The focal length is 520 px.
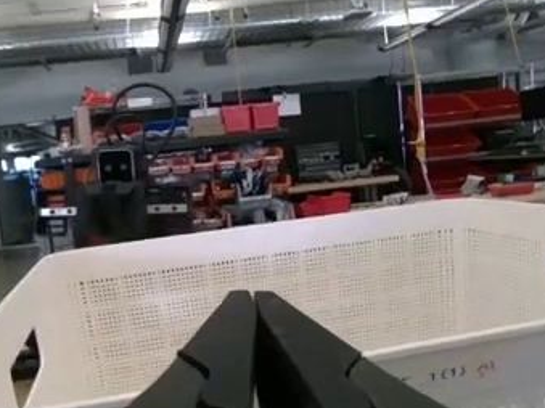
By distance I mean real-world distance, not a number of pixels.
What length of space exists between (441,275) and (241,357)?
41.2cm

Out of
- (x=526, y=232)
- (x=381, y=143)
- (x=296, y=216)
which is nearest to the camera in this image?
(x=526, y=232)

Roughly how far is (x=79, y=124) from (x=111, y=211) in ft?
7.844

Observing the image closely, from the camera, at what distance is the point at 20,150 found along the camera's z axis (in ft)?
16.064

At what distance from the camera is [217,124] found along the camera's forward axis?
2277 mm

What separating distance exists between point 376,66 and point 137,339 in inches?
199.33

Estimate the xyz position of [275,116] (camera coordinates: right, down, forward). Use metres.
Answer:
(0.005, -0.385, 2.341)

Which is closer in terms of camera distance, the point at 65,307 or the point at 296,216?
the point at 65,307

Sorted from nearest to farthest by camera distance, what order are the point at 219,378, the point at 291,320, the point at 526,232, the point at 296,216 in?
the point at 219,378 → the point at 291,320 → the point at 526,232 → the point at 296,216

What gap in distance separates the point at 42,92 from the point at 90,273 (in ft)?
16.610

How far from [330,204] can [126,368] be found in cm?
208.9

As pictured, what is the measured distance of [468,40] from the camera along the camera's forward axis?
5.352m

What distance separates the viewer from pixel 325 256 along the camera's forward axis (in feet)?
1.436

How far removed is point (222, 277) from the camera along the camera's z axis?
0.416 metres

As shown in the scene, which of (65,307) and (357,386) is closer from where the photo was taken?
(357,386)

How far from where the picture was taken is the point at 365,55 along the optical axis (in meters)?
5.114

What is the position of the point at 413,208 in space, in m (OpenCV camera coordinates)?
(0.116, 0.004, 0.455)

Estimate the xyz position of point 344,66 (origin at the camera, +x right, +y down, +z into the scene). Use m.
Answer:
(0.657, -1.292, 5.098)

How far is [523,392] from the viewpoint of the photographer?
0.160 meters

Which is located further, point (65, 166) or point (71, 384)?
point (65, 166)

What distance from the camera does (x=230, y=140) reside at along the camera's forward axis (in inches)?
89.55

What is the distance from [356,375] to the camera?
0.228 ft

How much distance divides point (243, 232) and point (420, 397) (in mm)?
363
